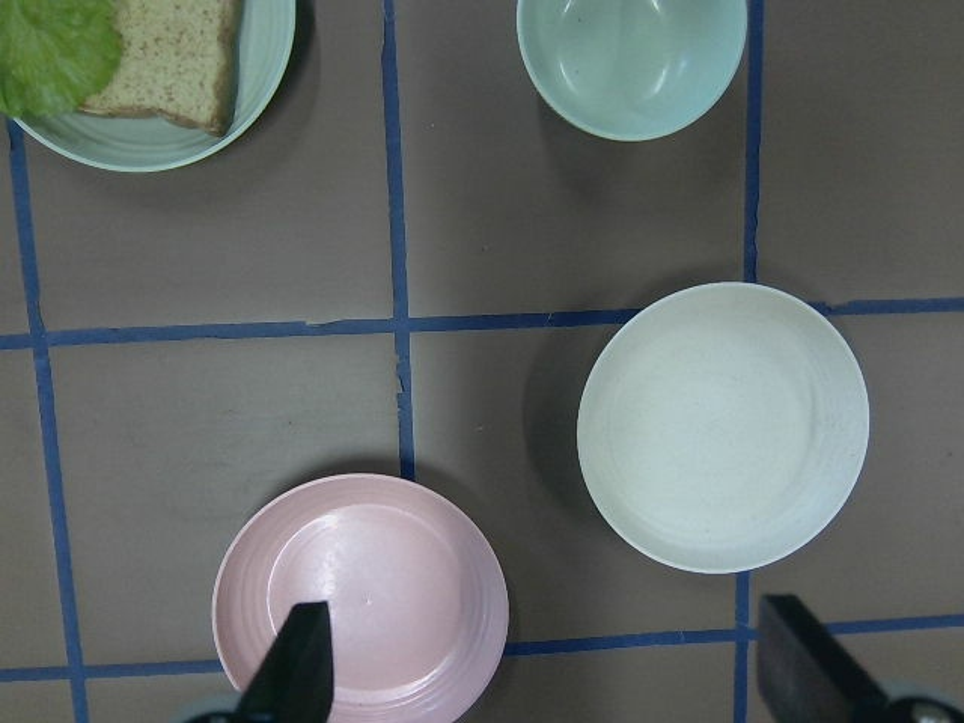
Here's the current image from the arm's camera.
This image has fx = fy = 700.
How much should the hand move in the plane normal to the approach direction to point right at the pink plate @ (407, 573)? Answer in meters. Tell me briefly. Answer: It's 0.070 m left and 0.130 m down.
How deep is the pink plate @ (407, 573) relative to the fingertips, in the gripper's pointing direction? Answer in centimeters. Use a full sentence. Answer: In the gripper's forward direction, the gap from the tips to the pink plate @ (407, 573) measures 33.3 cm.
